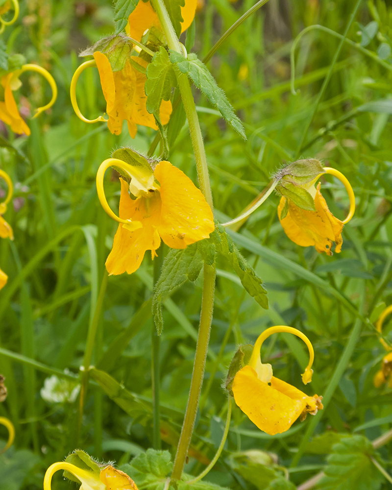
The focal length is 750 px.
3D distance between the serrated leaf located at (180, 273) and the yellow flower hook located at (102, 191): 2.4 cm
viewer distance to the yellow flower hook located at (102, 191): 14.1 cm
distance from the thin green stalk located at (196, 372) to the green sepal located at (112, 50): 7.0 cm
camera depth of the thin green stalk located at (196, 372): 16.2 cm
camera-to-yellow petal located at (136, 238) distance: 14.7 cm
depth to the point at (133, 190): 14.9 cm
